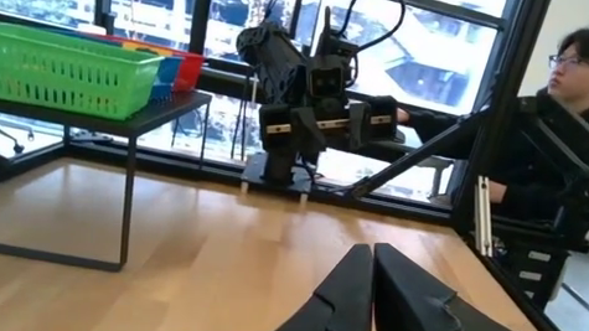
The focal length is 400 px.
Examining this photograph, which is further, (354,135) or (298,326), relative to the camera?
(354,135)

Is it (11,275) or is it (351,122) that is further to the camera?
(351,122)

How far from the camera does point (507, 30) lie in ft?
2.251

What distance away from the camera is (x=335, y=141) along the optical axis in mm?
567

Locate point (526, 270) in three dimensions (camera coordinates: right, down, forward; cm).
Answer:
(46.4, 21.0, 74.9)

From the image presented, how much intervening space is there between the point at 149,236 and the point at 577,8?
2.952 metres

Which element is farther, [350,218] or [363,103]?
[350,218]

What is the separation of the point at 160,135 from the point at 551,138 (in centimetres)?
76.6

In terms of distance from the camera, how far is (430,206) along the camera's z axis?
0.779 metres

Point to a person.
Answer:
(577, 103)

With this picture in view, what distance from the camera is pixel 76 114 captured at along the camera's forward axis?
15.22 inches

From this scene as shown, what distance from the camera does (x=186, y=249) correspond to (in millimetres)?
494

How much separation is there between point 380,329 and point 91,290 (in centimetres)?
37.5

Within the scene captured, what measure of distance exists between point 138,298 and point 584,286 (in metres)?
3.059

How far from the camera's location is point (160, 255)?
1.535ft

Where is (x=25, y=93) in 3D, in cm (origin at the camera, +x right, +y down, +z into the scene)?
(-24.1, -6.4, 38.8)

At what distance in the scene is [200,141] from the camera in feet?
2.817

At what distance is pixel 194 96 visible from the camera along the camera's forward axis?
0.628 metres
